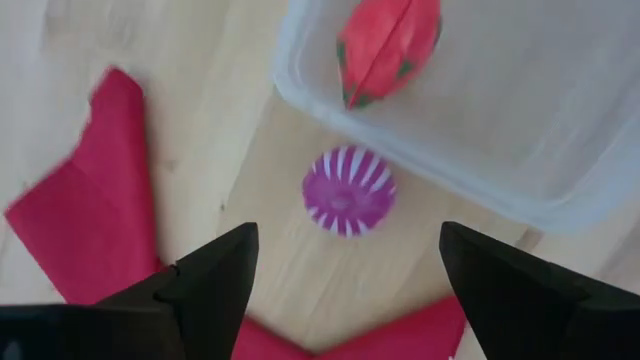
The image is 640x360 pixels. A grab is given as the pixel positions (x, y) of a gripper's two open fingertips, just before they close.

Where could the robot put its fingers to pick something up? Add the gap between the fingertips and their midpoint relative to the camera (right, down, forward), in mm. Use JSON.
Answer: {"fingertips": [[304, 154], [401, 218]], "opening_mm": 75, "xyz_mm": [19, 2, 208]}

